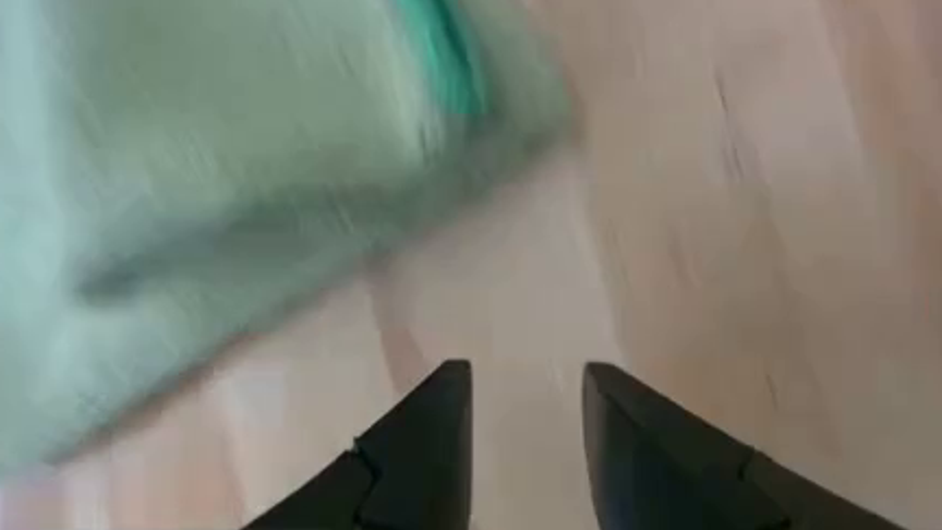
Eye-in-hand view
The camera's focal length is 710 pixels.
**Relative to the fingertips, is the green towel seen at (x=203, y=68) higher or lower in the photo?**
Higher

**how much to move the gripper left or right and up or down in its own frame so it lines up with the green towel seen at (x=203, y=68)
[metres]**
Left 0.069 metres; up 0.044 metres

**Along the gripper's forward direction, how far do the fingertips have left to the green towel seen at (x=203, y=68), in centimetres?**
6.7 centimetres

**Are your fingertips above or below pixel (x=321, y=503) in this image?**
Above

